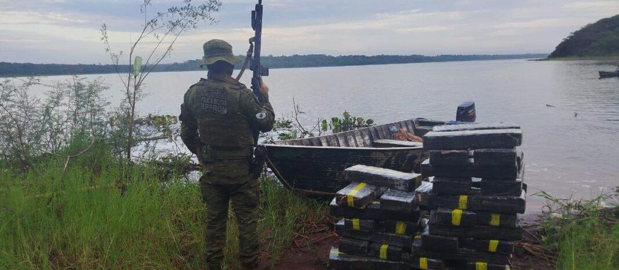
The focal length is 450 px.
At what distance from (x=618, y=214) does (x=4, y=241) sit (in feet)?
23.6

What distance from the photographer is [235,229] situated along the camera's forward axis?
516 cm

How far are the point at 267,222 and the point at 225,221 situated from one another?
131 cm

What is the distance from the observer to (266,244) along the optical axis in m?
5.44

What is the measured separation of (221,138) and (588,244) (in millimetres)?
3998

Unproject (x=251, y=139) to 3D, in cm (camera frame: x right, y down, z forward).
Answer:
(-57, 5, 440)

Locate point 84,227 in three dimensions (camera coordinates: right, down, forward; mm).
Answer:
(-2209, 910, 4414)

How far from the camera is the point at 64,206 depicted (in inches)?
194

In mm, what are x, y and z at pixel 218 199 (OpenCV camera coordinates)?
(-892, 639, 4426)

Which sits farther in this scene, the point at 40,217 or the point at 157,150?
the point at 157,150

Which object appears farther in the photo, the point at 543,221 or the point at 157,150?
the point at 157,150

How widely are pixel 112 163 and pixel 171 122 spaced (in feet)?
22.2

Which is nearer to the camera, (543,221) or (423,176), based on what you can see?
(423,176)

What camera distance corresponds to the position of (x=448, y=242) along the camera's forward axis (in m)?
4.06

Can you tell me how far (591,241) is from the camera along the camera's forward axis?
4.69 m

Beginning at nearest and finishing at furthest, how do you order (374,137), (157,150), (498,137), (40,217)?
(498,137) → (40,217) → (374,137) → (157,150)

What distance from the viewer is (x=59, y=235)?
14.4 ft

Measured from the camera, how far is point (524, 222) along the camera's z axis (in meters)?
6.32

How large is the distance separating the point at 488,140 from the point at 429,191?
72 centimetres

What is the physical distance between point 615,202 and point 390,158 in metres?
4.21

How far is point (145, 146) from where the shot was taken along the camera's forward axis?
854 cm

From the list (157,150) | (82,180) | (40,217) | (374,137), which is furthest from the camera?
(157,150)

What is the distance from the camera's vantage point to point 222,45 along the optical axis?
427 cm
